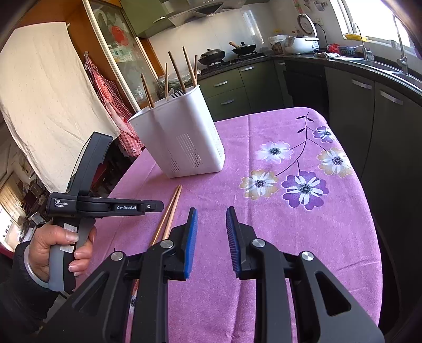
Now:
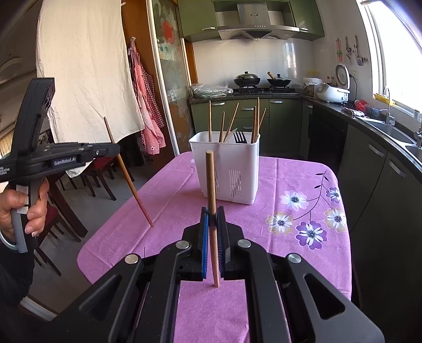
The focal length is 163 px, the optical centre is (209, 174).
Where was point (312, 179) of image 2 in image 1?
[293, 124]
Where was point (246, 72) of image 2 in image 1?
[208, 50]
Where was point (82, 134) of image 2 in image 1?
[61, 157]
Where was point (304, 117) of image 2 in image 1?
[280, 77]
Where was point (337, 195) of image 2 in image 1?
[329, 133]
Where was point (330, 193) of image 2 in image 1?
[320, 133]
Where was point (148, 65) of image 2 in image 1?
[108, 73]
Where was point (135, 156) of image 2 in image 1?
[126, 164]
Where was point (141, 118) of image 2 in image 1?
[114, 124]
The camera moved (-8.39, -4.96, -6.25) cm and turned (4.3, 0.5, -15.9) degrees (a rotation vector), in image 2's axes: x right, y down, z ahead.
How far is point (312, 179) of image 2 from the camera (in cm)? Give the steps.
In image 1: (293, 124)
Lens distortion: too large to triangulate
Depth by eye ≈ 40.7 cm
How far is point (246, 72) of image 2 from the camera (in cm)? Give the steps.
In image 1: (208, 50)
Lens distortion: too large to triangulate
Depth by eye ≈ 164.6 cm
